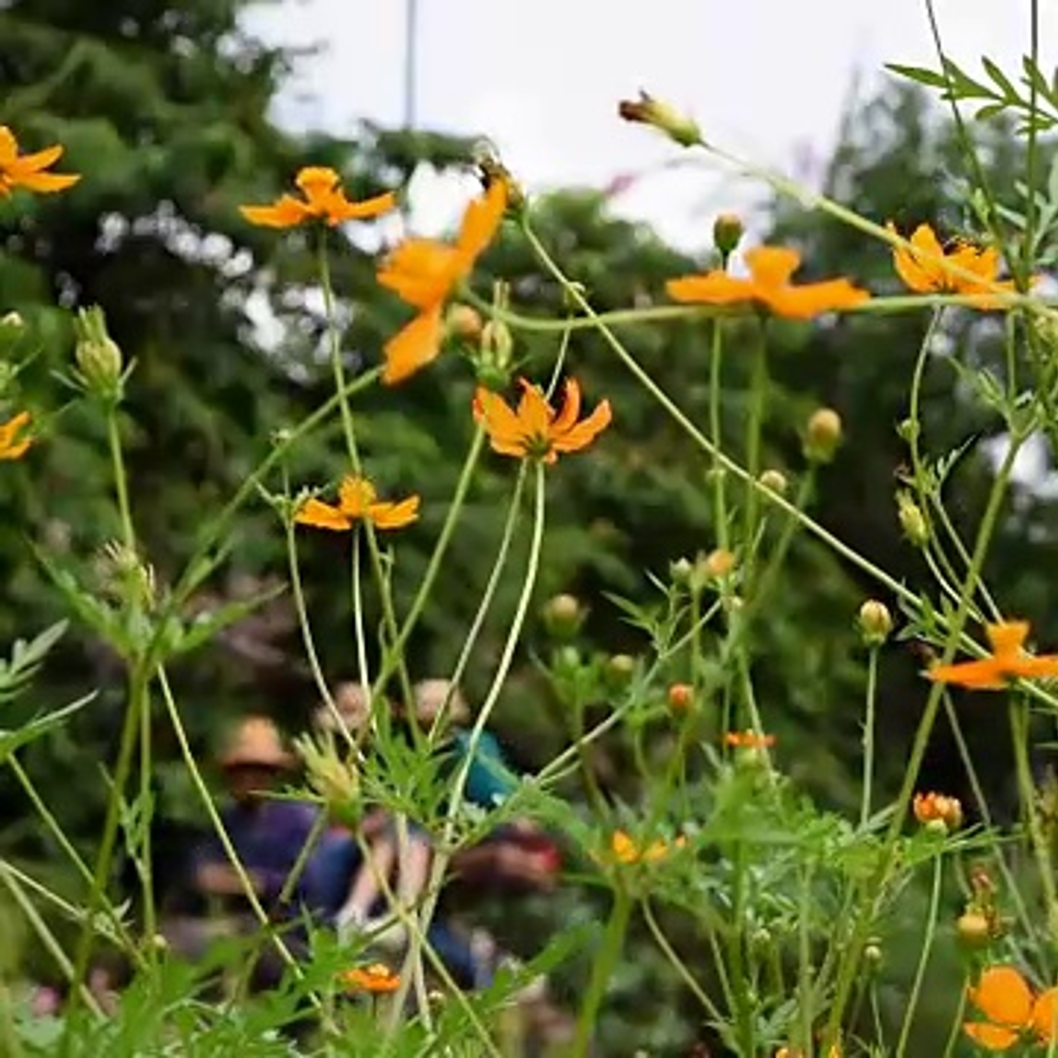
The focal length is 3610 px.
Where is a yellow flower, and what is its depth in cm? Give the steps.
Location: (436, 280)
Edge pixels: (386, 383), (492, 180)
Size in the image = √((492 − 386)² + (383 − 180)²) = 229 px
True size ≈ 5.3 cm
Distance from the camera = focal length × true size ÷ size in the image = 3610 × 5.3 ÷ 229 = 83.6 cm
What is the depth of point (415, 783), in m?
1.057
